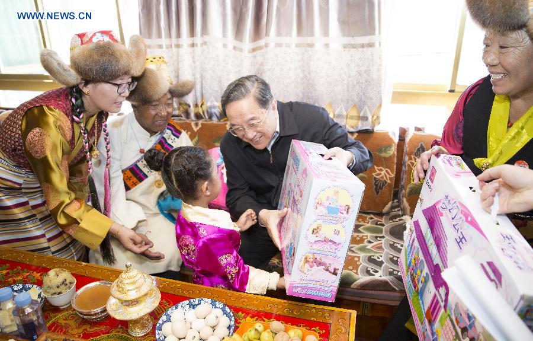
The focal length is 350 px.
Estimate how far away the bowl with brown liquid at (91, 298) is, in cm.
128.4
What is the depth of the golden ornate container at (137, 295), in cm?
111.0
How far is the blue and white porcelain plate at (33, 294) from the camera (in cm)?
134.2
